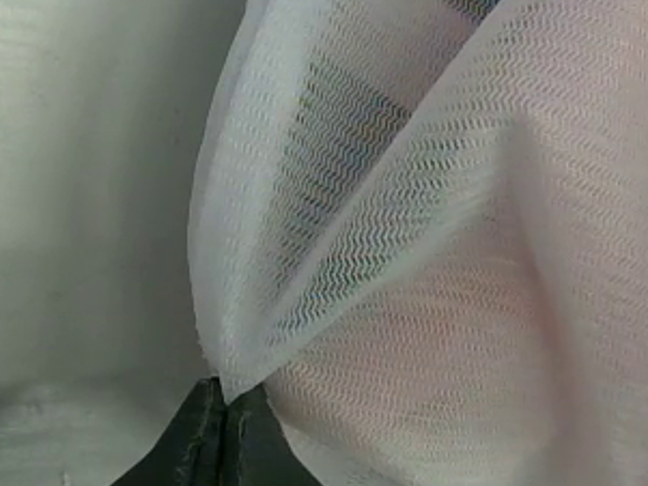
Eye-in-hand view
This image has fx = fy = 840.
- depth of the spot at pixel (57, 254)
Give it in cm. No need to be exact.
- The camera is 15 cm from the spot at pixel (57, 254).
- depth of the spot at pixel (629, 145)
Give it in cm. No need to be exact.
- The camera is 12 cm from the spot at pixel (629, 145).
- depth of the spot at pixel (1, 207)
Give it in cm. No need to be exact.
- The camera is 14 cm from the spot at pixel (1, 207).
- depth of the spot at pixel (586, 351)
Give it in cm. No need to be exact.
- The camera is 13 cm from the spot at pixel (586, 351).
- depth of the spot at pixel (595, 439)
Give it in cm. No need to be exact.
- The camera is 14 cm from the spot at pixel (595, 439).
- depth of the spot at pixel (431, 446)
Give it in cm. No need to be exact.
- The camera is 15 cm from the spot at pixel (431, 446).
